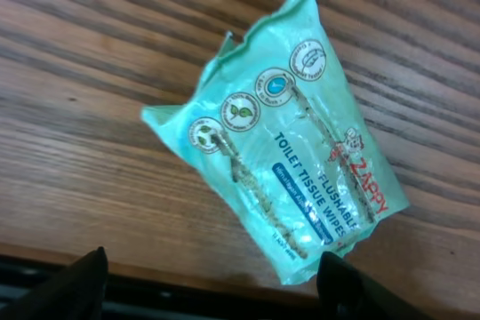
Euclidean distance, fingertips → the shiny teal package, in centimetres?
5.2
